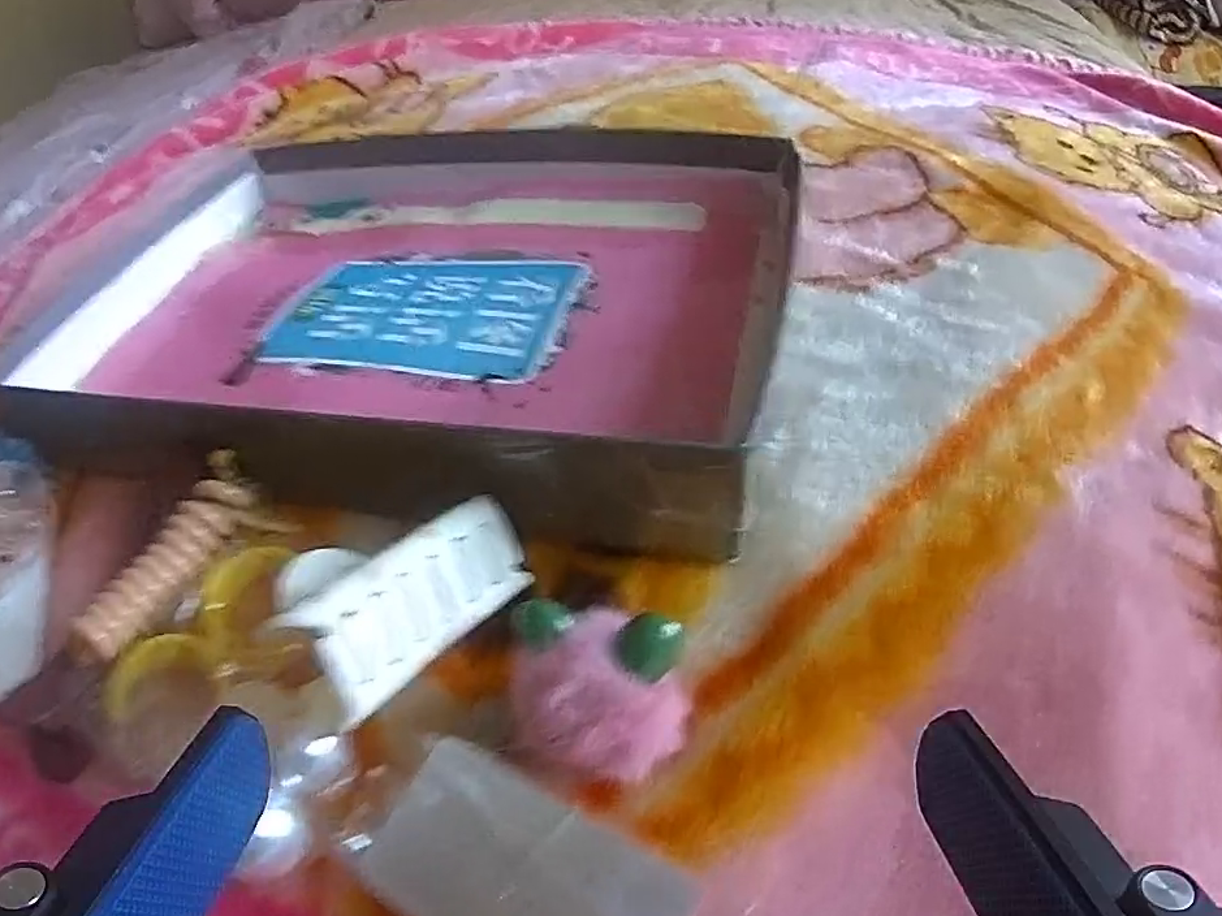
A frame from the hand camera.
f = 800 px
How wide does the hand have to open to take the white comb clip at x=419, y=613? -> 2.7 centimeters
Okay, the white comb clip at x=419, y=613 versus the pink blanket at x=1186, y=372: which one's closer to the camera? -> the white comb clip
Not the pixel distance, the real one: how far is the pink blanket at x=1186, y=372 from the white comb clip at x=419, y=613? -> 29.5 centimeters
